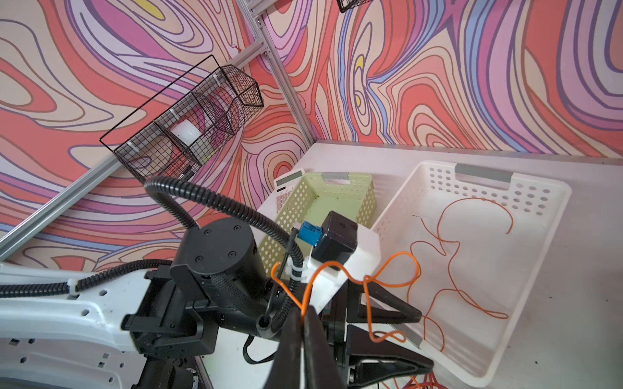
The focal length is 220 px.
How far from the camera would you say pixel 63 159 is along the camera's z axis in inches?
19.45

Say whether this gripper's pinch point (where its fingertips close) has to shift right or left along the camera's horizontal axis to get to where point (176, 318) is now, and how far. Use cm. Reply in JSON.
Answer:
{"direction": "left", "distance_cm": 11.3}

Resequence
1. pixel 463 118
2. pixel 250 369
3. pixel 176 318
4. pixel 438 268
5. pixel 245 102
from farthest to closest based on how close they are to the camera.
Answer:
pixel 245 102 → pixel 463 118 → pixel 250 369 → pixel 438 268 → pixel 176 318

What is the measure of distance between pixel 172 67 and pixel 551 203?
83.8cm

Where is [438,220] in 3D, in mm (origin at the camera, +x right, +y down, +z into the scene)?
(281, 52, 439)

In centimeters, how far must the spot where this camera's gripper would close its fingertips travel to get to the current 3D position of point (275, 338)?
14.5

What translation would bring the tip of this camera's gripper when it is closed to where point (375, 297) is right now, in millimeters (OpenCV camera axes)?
(79, 48, 126)

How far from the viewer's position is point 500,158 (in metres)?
0.47

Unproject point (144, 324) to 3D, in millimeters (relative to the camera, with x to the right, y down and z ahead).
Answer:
(-139, 111, 197)

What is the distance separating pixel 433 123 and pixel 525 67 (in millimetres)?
189

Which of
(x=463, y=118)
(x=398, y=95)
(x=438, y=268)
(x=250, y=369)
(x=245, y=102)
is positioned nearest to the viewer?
(x=438, y=268)

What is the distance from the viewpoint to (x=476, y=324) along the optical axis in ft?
1.04

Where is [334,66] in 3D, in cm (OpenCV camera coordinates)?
(10.5, -35.4, 64.8)

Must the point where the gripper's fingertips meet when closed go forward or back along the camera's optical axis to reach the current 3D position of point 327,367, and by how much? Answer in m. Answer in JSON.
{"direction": "back", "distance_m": 0.033}

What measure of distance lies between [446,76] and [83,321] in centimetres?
68.8

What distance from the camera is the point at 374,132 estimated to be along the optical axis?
71.1 centimetres

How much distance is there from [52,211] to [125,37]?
16.21 inches

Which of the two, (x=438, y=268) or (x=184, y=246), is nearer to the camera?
(x=184, y=246)

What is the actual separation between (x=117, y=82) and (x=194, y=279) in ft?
1.93

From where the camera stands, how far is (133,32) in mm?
529

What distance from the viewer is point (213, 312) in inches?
8.69

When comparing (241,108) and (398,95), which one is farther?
(241,108)

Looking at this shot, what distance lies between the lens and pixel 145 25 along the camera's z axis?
0.54 m

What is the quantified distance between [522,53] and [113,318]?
0.68 metres

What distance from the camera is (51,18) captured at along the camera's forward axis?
44.5cm

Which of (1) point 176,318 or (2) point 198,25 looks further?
(2) point 198,25

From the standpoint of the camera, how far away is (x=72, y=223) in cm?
52.4
